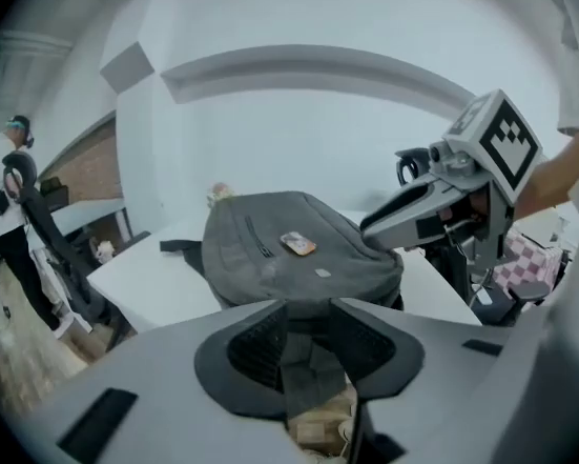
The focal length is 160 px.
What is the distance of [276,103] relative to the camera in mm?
655

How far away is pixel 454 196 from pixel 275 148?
807mm

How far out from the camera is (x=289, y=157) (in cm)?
76.6

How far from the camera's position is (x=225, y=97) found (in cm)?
65.9

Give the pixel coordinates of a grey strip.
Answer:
(303,359)

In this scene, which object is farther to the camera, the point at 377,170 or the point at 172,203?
the point at 172,203

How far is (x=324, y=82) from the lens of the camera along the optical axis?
0.580m

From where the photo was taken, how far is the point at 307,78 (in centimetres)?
58.0

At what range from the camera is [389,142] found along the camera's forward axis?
2.162 ft

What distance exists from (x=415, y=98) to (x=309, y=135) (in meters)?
0.641

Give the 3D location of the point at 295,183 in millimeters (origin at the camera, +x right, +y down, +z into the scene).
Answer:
(31, -258, 819)

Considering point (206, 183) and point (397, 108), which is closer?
point (397, 108)

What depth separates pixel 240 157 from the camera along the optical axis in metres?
0.794

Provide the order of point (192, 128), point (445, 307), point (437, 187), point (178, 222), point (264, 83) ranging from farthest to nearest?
point (192, 128)
point (264, 83)
point (178, 222)
point (445, 307)
point (437, 187)

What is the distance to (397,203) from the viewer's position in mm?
161

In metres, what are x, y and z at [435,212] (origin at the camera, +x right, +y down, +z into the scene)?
(0.117, -0.015, 0.097)

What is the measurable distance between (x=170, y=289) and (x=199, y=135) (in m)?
0.879

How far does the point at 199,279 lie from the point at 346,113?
0.884m
